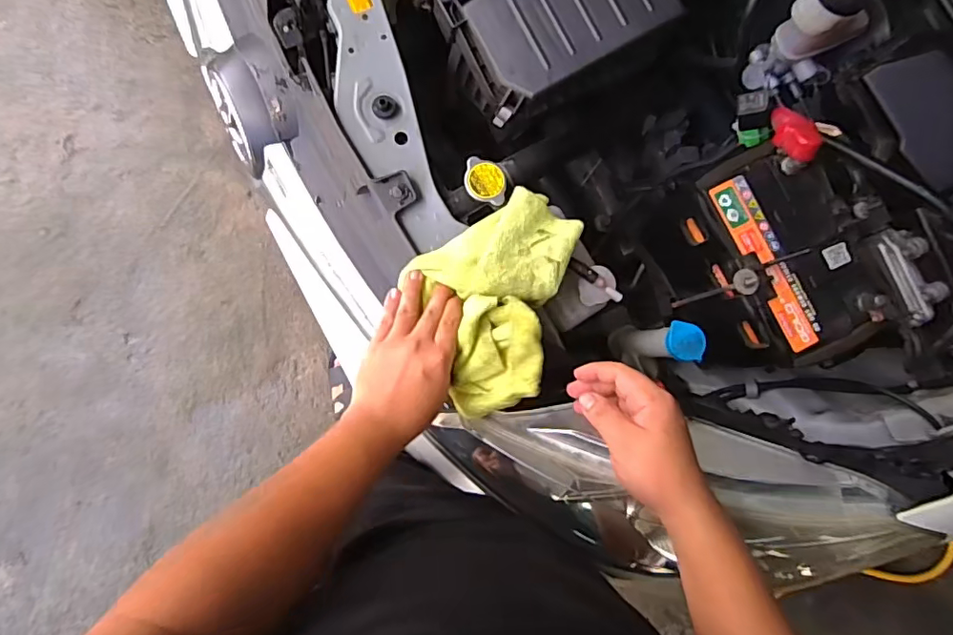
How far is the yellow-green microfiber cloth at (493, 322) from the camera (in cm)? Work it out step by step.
Edge pixels: (466, 229), (538, 394)
Real size ≈ 17.9 cm
Size in pixels = √((538 - 466)² + (394 - 229)²) = 180 px
Focal length ≈ 540 px
Depth = focal length · real size / size in pixels = 540 · 17.9 / 180 = 53.7 cm
